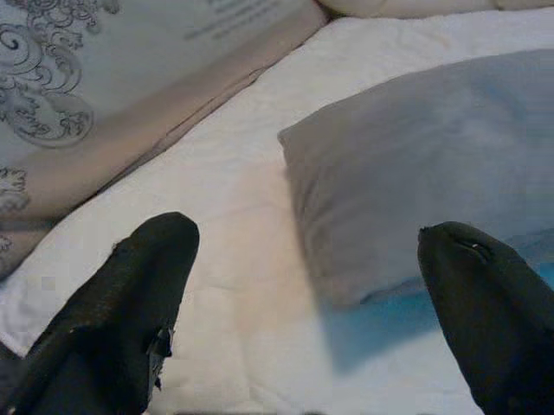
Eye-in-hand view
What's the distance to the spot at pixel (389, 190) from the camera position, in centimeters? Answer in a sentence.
The camera sees the spot at pixel (389, 190) at a depth of 23.8 centimeters.

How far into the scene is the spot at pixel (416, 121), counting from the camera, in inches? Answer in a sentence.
The distance between the lens and the spot at pixel (416, 121) is 10.0 inches.

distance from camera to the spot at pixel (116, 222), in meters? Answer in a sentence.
The distance between the lens and the spot at pixel (116, 222) is 0.447 meters.

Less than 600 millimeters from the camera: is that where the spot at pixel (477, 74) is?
yes

